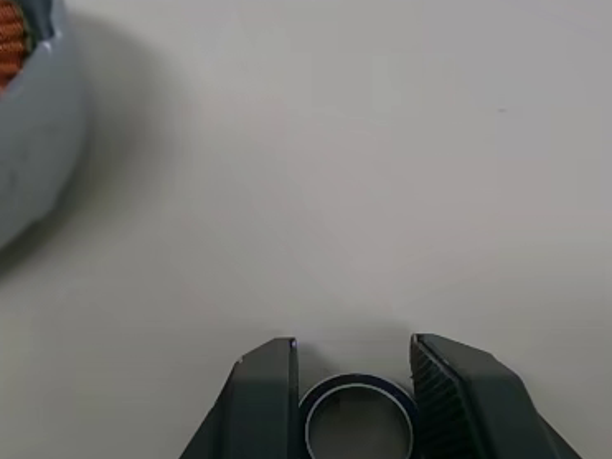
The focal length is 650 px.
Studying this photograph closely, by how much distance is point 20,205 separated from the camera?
0.12 meters

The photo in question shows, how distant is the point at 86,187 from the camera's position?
0.422 ft

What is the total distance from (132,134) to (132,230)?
26mm

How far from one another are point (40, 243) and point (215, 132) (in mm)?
42

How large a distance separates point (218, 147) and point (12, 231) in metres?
0.04

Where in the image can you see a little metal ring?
(357, 435)

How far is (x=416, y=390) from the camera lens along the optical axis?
0.291ft

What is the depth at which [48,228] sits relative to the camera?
0.402ft

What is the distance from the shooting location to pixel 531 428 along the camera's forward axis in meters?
0.07

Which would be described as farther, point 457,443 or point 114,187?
point 114,187

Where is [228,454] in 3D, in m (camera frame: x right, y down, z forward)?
(-0.008, 0.023, 0.065)

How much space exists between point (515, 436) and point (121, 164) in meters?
0.09

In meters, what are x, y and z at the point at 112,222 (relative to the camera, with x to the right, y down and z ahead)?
(-0.037, -0.001, 0.123)

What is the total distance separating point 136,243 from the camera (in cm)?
11.9

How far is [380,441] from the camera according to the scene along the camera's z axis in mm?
91

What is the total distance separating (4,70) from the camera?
11.9 centimetres
